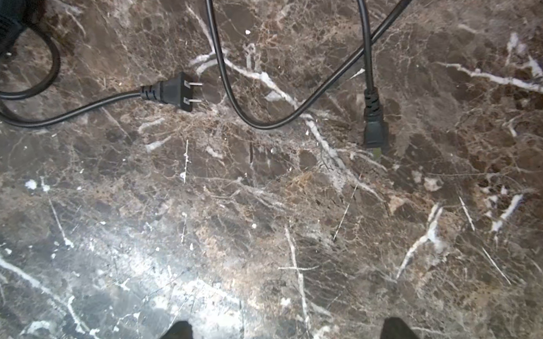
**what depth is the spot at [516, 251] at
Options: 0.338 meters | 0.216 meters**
0.216 meters

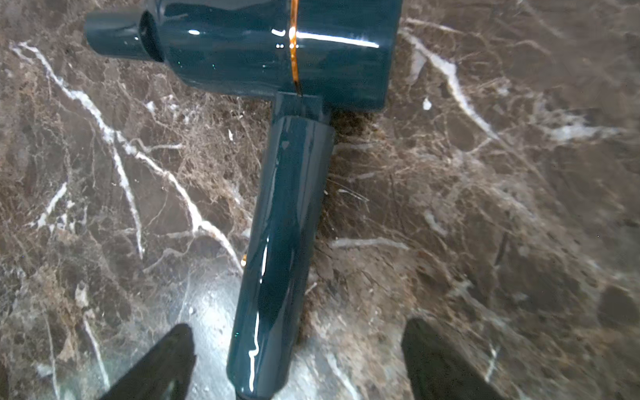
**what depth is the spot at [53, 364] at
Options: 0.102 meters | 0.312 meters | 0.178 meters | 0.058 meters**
0.178 meters

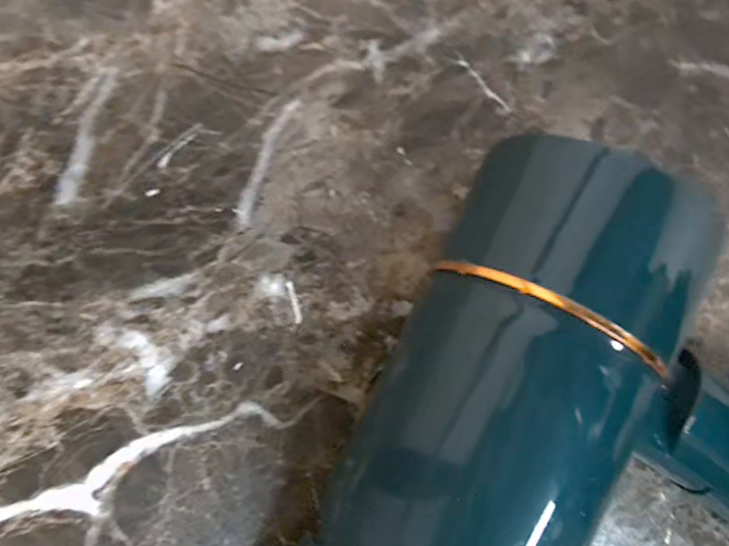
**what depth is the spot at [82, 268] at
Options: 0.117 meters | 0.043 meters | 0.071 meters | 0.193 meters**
0.193 meters

